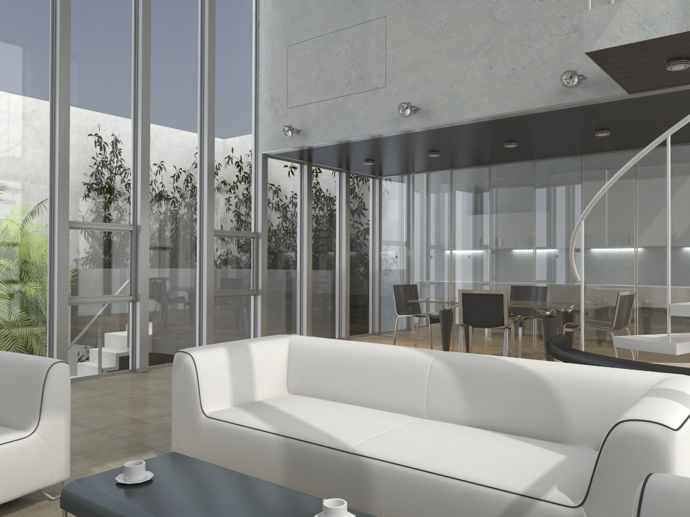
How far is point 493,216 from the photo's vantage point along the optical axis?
29.1ft

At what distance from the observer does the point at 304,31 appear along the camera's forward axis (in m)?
7.56

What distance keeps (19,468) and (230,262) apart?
4.99m

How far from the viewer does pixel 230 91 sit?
25.4ft

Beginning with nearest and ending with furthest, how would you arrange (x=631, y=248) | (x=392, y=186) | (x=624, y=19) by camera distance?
(x=624, y=19)
(x=631, y=248)
(x=392, y=186)

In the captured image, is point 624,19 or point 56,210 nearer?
point 624,19

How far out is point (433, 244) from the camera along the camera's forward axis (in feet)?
31.3

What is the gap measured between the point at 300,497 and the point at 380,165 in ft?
24.0

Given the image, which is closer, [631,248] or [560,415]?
[560,415]

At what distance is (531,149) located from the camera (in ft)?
25.4

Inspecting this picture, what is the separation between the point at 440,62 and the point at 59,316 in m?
4.67

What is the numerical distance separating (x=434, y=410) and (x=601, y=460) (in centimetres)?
123

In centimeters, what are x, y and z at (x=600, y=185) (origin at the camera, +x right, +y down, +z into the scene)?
(341, -97, 796)

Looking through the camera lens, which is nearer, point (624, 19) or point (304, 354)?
point (304, 354)

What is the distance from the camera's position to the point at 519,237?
28.4 feet

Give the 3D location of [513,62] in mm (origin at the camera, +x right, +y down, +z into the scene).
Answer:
(1653, -1924, 5853)

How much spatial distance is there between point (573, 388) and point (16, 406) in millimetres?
2710

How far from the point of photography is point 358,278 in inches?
390

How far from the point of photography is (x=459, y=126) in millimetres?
6449

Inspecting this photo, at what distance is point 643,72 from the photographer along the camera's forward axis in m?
4.63

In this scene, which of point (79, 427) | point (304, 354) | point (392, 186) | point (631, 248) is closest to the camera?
point (304, 354)

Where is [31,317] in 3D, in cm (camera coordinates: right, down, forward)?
(-302, 57, 575)

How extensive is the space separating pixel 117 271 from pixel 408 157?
4.14m
